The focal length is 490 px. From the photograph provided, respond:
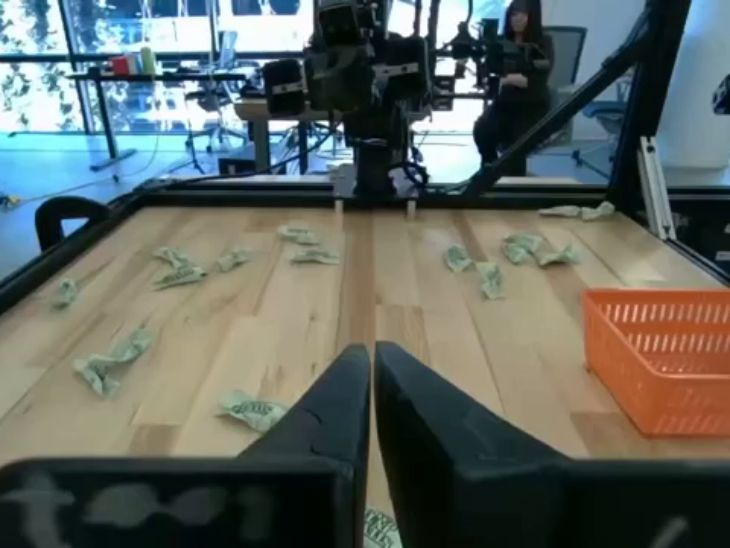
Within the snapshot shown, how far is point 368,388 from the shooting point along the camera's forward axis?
82 millimetres

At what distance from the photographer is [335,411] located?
7.2 cm

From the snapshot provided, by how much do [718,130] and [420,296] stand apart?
4195mm

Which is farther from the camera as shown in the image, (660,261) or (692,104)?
(692,104)

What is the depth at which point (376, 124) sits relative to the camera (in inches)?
27.04

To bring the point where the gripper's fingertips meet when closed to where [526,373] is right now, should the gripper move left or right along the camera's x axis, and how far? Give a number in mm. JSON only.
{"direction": "right", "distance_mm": 123}

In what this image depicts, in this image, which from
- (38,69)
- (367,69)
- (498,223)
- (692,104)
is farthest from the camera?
(38,69)

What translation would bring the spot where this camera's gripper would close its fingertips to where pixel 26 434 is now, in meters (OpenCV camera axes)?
(-0.227, 0.086, 0.198)

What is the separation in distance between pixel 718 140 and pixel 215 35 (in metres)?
3.90

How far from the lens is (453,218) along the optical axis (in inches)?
28.08

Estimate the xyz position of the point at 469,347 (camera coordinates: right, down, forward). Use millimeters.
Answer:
(86, 62, 420)

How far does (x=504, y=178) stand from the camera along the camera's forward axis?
841mm

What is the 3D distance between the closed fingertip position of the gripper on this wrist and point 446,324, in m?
0.35

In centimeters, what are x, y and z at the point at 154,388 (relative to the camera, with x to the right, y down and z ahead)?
(-15.7, 8.5, 35.5)

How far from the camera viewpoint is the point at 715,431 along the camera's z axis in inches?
12.96

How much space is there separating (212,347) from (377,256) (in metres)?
0.24

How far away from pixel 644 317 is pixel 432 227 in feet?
1.05

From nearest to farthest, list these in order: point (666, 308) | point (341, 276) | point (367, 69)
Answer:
point (666, 308)
point (367, 69)
point (341, 276)

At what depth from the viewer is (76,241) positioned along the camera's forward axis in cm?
56.9

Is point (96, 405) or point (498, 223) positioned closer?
point (96, 405)

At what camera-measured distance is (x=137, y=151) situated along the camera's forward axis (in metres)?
4.20

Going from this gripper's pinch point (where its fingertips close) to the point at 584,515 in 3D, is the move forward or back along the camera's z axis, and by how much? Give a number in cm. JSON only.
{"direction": "back", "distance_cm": 7.3}

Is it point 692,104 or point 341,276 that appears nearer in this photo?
point 341,276

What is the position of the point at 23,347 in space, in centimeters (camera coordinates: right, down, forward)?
(-28.8, 6.2, 39.3)

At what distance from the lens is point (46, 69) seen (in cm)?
399.2

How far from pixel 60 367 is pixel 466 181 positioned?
61.1 cm

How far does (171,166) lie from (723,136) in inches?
162.31
